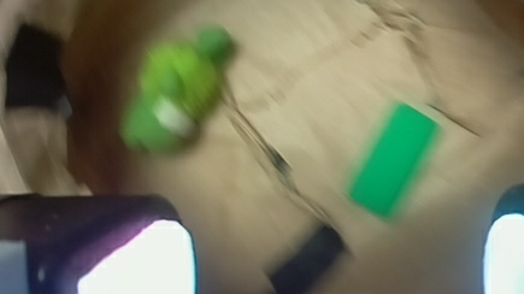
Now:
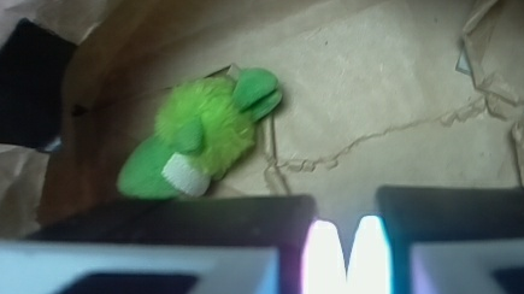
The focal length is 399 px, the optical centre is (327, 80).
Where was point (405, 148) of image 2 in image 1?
[331, 68]
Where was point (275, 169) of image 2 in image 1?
[236, 110]
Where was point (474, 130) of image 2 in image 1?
[380, 43]
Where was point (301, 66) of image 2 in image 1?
[237, 28]
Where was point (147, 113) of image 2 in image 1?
[123, 96]
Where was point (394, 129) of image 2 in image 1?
[320, 56]
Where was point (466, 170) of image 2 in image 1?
[381, 72]
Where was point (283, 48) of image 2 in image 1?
[219, 18]
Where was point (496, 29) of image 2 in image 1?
out of view
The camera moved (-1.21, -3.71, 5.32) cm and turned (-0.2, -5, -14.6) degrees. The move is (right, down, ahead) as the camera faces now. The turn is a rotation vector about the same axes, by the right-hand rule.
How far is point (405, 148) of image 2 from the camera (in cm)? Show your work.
Match in image 1: (331, 68)
Lens distortion: small
With the camera's turn undone = (331, 68) rotated by (0.2, 5, 14.6) degrees = (369, 72)
Disparity in y = 72 - 148 = -76 px
Pixels from centre = 72 - 80 = -8 px
Depth = (focal length * move down - pixels from centre * move ahead) / disparity = (399 * (-3.71) - (-8) * 5.32) / (-76) = (-1480.29 - (-42.56)) / (-76) = -1437.73 / (-76) = 18.9 cm
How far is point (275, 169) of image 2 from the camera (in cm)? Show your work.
Match in image 1: (236, 110)
Lens distortion: small
With the camera's turn undone = (236, 110) rotated by (0.2, 5, 14.6) degrees = (267, 89)
Disparity in y = 89 - 169 = -80 px
Pixels from centre = 89 - 80 = 9 px
Depth = (focal length * move down - pixels from centre * move ahead) / disparity = (399 * (-3.71) - 9 * 5.32) / (-80) = (-1480.29 - 47.88) / (-80) = -1528.17 / (-80) = 19.1 cm
